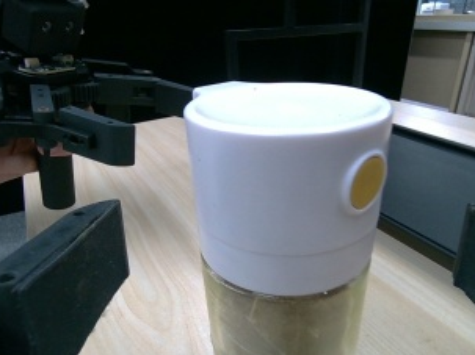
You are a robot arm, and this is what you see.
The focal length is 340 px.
> The chunky white plastic cap at (x=287, y=139) is the target. Which way does the round yellow button have to move in the image to reach it, right or left?
Left.
> Suppose the fingers open to 100 mm. Is the chunky white plastic cap at (x=287, y=139) too wide to slip between them? (yes/no)
No.
